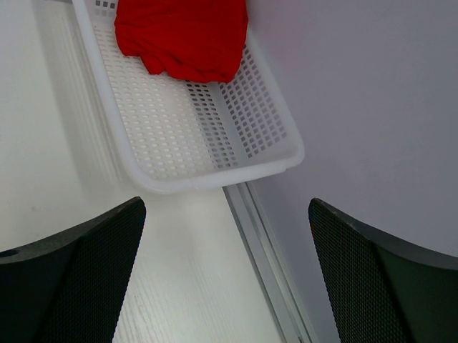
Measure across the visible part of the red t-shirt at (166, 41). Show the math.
Actual size ≈ 19.3 cm
Opposite edges: (117, 41), (245, 41)
Size in the image = 245 − 117 = 128 px
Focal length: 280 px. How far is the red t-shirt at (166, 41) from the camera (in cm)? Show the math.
Distance = focal length × actual size ÷ size in the image = 280 × 19.3 ÷ 128 = 42.2 cm
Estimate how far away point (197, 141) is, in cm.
43.1
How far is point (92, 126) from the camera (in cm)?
35.9
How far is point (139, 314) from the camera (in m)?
0.302
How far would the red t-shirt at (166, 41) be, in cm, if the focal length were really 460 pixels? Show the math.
Distance = focal length × actual size ÷ size in the image = 460 × 19.3 ÷ 128 = 69.4 cm
